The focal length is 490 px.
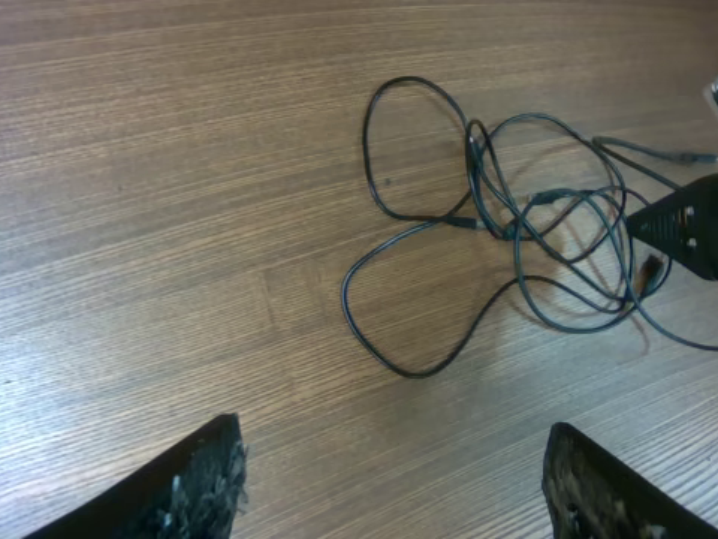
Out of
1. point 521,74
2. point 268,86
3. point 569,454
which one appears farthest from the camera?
point 521,74

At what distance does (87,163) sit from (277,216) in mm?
123

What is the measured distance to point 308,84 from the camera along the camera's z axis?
37.0cm

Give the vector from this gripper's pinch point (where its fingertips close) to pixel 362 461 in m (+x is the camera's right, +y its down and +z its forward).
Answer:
(-0.004, 0.101, 0.245)

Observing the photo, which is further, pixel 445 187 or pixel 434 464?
pixel 445 187

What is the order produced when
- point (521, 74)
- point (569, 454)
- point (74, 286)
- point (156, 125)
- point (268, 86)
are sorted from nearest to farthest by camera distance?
point (569, 454), point (74, 286), point (156, 125), point (268, 86), point (521, 74)

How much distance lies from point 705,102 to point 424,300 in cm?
38.9

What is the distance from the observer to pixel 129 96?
1.106 feet

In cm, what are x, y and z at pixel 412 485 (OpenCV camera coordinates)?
(3.9, 15.5, 34.5)

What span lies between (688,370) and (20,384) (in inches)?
20.47

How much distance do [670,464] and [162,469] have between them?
0.473m

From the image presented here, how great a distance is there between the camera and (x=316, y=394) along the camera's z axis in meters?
0.339

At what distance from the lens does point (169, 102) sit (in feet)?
1.125

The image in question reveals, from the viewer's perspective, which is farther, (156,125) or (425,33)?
(425,33)

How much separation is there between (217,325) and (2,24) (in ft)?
0.762

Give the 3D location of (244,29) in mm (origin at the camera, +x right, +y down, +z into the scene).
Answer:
(-83, -177, 364)

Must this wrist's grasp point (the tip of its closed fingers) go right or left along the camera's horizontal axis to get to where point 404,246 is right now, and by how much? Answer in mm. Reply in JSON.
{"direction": "right", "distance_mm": 28}

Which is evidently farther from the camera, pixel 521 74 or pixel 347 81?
pixel 521 74

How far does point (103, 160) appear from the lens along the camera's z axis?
327 millimetres

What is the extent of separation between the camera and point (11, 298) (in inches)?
11.95

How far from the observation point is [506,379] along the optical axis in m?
0.376

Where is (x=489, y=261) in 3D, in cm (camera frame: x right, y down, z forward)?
(10.7, -0.7, 38.7)

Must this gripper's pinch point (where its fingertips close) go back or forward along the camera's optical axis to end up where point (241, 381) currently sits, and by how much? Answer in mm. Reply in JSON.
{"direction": "forward", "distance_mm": 234}

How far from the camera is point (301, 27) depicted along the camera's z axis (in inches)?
14.78

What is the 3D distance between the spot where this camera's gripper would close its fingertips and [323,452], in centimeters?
25.8

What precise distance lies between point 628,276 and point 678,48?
10.35 inches

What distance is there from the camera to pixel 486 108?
0.408 m
